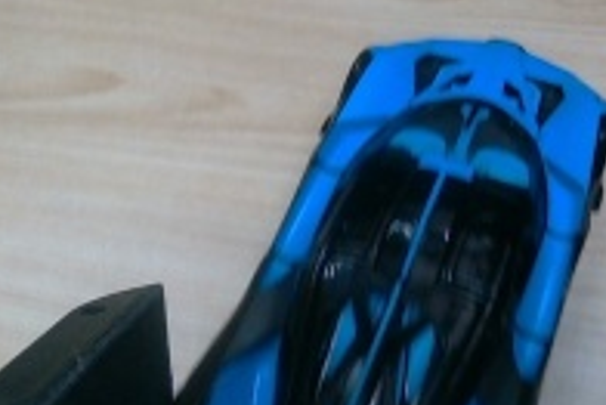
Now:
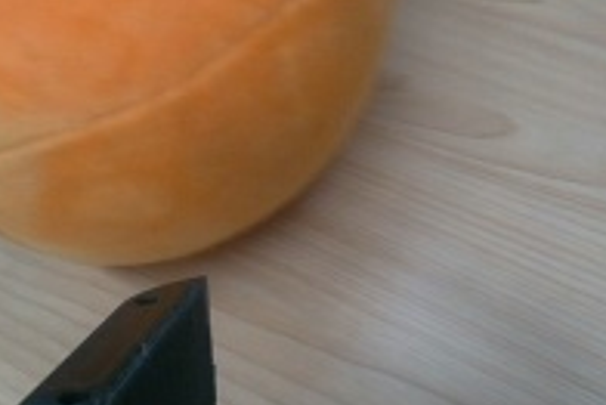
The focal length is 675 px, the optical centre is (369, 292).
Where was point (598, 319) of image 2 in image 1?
[45, 230]
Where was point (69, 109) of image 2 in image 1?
out of view
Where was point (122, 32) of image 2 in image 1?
out of view
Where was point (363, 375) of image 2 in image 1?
out of view
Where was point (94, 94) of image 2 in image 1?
out of view
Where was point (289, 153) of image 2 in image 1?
out of view
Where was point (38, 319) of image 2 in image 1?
out of view
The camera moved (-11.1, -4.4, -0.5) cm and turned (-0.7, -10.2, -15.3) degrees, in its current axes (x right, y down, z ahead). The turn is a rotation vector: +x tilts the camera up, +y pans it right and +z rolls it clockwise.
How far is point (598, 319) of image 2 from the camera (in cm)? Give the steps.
Same point in image 1: (45, 230)
Lens distortion: small
Corrected for the turn = (45, 230) rotated by (0.7, 10.2, 15.3) degrees = (207, 163)
Parallax in x = 207 - 598 = -391 px
Pixels from centre = 207 - 369 = -162 px
Depth = (focal length * move right - pixels from centre * move ahead) / parallax = (675 * (-11.1) - (-162) * (-0.5)) / (-391) = (-7492.5 - 81) / (-391) = -7573.5 / (-391) = 19.4 cm
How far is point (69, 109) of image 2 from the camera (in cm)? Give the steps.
Same point in image 1: out of view, so can't triangulate
Depth: about 14.6 cm
